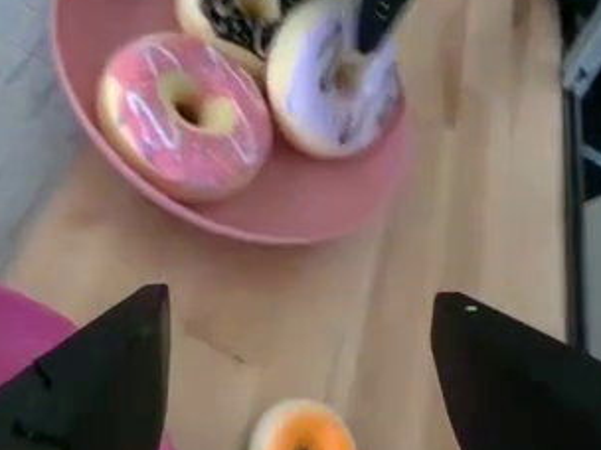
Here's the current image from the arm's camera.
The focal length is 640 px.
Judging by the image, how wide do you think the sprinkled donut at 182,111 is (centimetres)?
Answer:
8.5 cm
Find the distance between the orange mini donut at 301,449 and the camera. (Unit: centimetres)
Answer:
27.9 cm
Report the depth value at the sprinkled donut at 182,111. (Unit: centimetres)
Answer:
30.2 cm
